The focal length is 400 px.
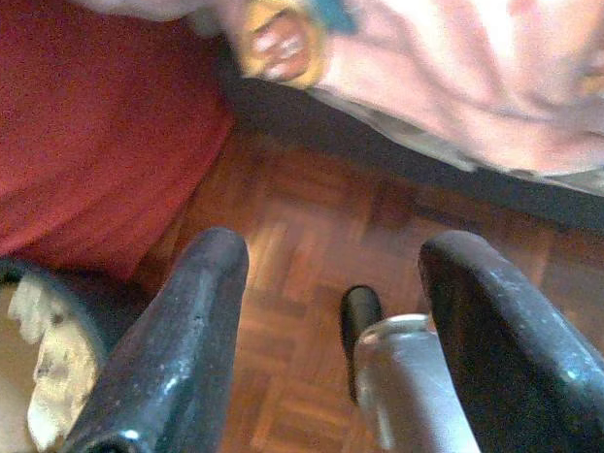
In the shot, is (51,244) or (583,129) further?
(51,244)

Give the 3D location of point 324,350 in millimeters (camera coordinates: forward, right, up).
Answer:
(657, 37, -209)

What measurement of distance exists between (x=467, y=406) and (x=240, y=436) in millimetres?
670

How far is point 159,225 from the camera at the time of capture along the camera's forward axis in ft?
1.931

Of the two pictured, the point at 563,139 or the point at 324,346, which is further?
the point at 324,346

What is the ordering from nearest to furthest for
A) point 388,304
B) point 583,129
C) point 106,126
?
point 583,129 → point 106,126 → point 388,304

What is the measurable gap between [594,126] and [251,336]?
55.3cm

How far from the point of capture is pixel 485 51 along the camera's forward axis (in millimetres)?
283

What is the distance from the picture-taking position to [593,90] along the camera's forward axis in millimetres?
272

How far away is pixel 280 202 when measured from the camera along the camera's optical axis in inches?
26.99

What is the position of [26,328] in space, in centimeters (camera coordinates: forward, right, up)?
(48.7, -34.4, -12.7)

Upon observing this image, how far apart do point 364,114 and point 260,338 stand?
1.403ft

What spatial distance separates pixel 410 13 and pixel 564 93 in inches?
5.01

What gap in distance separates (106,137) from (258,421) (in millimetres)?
507

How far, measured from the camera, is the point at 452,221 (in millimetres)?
662

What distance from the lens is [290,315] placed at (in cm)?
66.7

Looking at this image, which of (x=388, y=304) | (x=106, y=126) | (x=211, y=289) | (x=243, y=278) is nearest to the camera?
(x=211, y=289)

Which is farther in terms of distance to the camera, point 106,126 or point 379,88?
point 106,126

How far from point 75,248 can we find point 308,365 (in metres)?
0.399

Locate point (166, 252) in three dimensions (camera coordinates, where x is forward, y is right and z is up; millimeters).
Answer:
(683, -237, -46)

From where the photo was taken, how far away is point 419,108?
0.345 meters

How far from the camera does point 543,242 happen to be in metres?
0.656

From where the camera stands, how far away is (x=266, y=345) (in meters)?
0.666
